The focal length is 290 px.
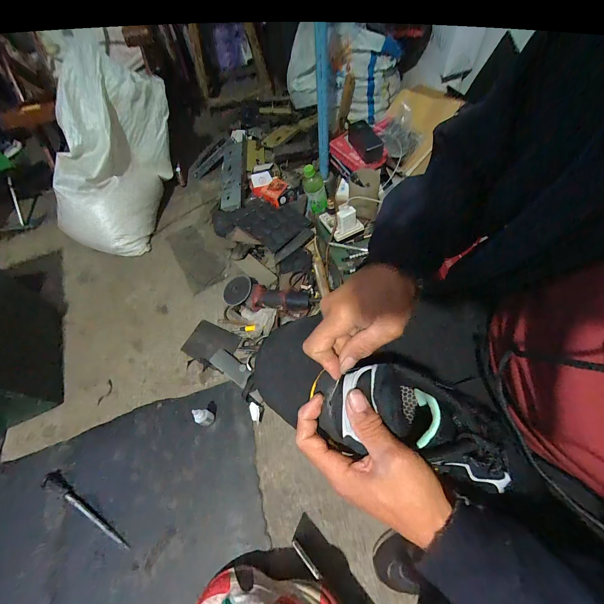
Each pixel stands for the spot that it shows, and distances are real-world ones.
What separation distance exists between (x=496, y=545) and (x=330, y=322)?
19.7 centimetres

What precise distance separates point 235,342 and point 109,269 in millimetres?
505

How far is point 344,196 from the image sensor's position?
0.853 metres

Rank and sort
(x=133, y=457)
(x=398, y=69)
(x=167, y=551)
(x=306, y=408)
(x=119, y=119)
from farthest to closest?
(x=119, y=119) > (x=398, y=69) > (x=133, y=457) > (x=167, y=551) > (x=306, y=408)

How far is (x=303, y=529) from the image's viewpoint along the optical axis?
58.0 cm

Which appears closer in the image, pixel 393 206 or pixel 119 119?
pixel 393 206

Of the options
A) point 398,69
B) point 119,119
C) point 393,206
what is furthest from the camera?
point 119,119

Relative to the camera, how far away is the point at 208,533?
587mm

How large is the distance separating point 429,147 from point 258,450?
87.2cm

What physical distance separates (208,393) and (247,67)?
928mm

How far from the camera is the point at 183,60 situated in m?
0.975

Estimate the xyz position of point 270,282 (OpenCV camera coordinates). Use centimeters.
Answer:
(-9.9, -6.2, 90.0)

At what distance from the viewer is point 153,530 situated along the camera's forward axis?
586 mm

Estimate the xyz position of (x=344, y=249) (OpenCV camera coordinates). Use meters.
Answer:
(0.113, -0.138, 0.764)

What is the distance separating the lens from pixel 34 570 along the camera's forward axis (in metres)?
0.575

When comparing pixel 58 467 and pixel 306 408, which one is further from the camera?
pixel 58 467

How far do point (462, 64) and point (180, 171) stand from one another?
2.887 ft

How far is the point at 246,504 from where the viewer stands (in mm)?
615

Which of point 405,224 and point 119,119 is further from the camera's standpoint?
point 119,119

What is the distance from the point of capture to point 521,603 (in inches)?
7.19

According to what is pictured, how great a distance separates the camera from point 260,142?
0.983 m

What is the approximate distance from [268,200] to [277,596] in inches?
37.12

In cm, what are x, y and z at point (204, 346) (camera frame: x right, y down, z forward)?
(-27.2, 12.6, 80.8)
